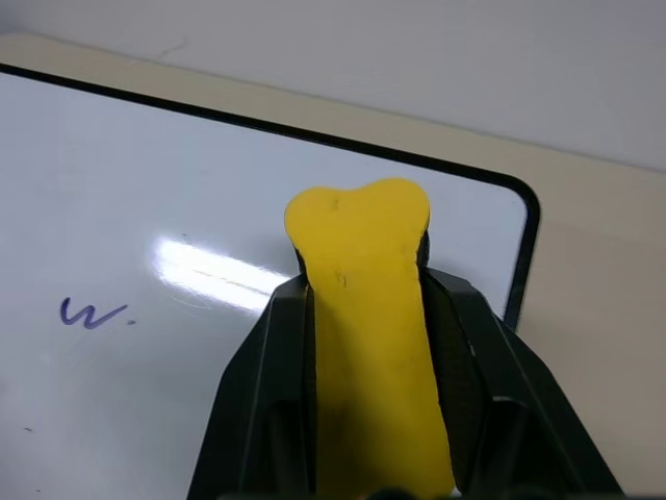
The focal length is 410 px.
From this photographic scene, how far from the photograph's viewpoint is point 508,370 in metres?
0.07

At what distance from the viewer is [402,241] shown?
0.10 m

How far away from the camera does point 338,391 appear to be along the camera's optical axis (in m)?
0.09

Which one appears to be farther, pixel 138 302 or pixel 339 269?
pixel 138 302

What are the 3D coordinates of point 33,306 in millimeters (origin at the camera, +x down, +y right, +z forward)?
(20, -103, 142)

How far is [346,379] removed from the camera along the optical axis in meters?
0.09

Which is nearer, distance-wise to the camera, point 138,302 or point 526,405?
point 526,405

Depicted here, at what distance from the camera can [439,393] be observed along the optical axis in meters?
0.08

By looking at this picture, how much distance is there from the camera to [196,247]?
14.2 centimetres

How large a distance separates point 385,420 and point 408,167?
0.326ft

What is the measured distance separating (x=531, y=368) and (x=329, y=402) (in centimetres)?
4.0

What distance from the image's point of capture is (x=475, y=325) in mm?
73

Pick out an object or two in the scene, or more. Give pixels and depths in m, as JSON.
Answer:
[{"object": "eraser", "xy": [368, 314], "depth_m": 0.090}]

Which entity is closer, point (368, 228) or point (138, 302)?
point (368, 228)

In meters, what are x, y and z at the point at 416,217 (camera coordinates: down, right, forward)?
(-0.008, 0.022, 0.100)

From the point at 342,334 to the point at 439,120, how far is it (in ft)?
0.40

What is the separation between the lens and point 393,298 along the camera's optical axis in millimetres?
91

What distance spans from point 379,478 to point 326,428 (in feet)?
0.04
